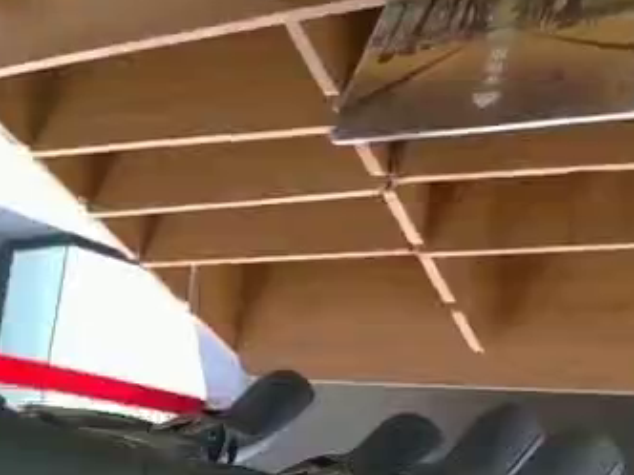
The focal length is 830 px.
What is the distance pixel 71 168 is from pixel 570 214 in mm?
146

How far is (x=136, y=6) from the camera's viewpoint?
0.200 meters

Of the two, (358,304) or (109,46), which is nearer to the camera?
(109,46)

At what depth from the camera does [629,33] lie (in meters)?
0.128

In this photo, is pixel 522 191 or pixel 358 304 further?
pixel 358 304

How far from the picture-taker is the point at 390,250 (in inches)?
9.13

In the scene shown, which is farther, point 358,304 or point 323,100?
point 358,304

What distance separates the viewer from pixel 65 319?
3.628m

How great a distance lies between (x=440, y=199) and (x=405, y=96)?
0.087 meters

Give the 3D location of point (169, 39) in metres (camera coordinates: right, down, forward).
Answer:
(-0.033, -0.045, 0.193)

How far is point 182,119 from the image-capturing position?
0.727 feet

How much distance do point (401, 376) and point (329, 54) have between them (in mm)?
125

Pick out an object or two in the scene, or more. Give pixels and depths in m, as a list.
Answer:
- rack [585,304]: 0.247 m
- gold-toned card [516,46]: 0.138 m

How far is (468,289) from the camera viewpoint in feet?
0.795

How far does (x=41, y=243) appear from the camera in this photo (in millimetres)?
3844

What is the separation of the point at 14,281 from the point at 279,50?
3929 millimetres

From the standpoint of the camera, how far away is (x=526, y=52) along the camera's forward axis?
13.6 centimetres

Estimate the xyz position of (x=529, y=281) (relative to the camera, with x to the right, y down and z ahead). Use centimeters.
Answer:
(6.8, 1.4, 25.9)
